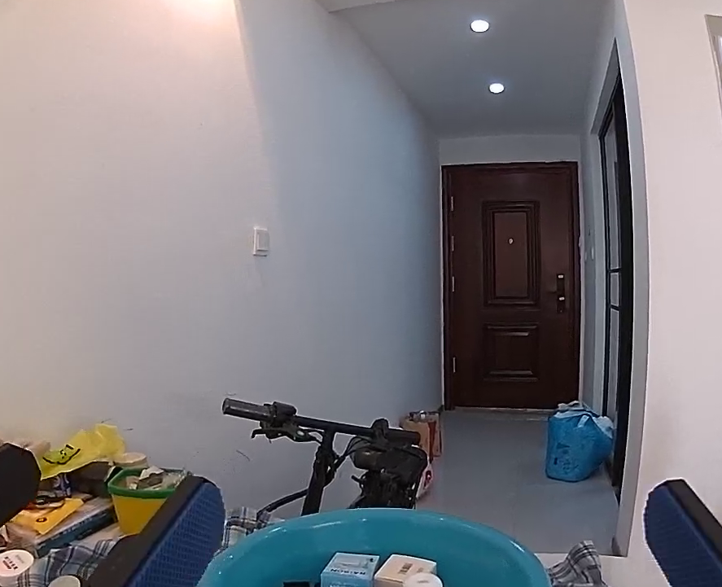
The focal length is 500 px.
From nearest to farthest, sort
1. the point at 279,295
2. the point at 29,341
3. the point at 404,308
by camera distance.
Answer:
the point at 29,341, the point at 279,295, the point at 404,308

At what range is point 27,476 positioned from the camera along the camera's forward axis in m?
0.116

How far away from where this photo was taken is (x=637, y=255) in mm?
1576

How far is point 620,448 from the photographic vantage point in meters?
2.375

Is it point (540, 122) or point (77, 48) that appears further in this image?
point (540, 122)

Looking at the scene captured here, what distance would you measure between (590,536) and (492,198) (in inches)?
119.95

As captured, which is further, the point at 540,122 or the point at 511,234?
the point at 511,234

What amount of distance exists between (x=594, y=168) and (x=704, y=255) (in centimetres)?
208.7

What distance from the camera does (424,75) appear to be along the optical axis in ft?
9.821

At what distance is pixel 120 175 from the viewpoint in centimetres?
105.3

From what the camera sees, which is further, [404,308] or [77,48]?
[404,308]

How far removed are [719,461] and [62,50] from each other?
7.301ft

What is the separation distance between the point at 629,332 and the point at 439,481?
1371 millimetres

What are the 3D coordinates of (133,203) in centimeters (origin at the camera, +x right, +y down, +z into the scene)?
(-54.7, -21.9, 109.8)

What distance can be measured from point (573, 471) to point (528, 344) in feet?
5.680

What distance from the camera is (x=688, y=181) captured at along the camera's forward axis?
1.372 meters

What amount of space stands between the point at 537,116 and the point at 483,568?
3786 mm

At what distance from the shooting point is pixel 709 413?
135.1cm

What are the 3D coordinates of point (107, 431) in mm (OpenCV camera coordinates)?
(-458, 229, 784)

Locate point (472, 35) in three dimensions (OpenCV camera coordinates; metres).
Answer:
(0.546, -1.392, 2.380)

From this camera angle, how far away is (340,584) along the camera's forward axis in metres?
0.477

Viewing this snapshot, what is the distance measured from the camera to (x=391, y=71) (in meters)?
2.930

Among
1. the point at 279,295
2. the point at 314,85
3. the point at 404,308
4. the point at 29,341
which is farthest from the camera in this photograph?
the point at 404,308
